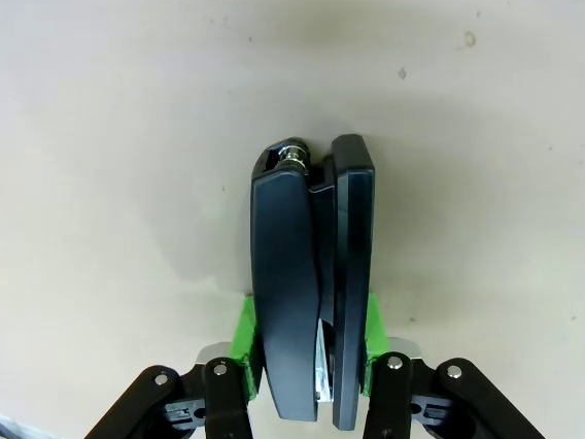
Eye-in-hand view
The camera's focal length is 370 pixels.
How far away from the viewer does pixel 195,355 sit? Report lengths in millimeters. around 165mm
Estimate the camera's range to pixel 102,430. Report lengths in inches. around 3.0in
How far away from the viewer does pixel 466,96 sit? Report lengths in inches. around 4.3in
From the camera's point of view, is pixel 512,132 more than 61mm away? yes
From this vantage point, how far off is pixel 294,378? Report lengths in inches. around 5.0in
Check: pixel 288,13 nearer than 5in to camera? yes
